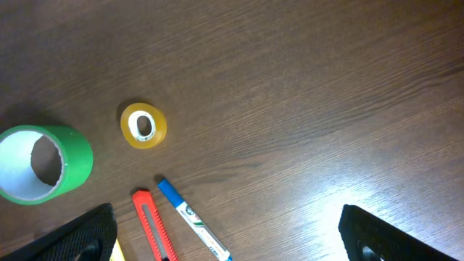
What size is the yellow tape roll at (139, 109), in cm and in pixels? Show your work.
Actual size ≈ 5.6 cm
Edge pixels: (143, 103), (143, 148)
Size in pixels = 148 - 103 = 45 px
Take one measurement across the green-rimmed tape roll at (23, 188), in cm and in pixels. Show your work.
Actual size ≈ 8.3 cm
Edge pixels: (46, 126), (46, 200)
Size in pixels = 200 - 126 = 74 px
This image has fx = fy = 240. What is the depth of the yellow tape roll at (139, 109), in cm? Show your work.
Depth = focal length · actual size / size in pixels = 240 · 5.6 / 45 = 29.9 cm
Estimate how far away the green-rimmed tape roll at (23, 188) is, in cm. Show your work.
Depth = focal length · actual size / size in pixels = 240 · 8.3 / 74 = 26.9 cm
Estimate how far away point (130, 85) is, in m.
0.309
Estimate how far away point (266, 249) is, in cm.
31.5
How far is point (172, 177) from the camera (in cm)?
31.1
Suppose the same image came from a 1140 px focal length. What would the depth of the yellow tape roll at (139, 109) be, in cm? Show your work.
Depth = focal length · actual size / size in pixels = 1140 · 5.6 / 45 = 141.9 cm
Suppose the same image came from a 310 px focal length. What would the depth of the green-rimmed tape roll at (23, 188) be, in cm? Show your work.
Depth = focal length · actual size / size in pixels = 310 · 8.3 / 74 = 34.8 cm
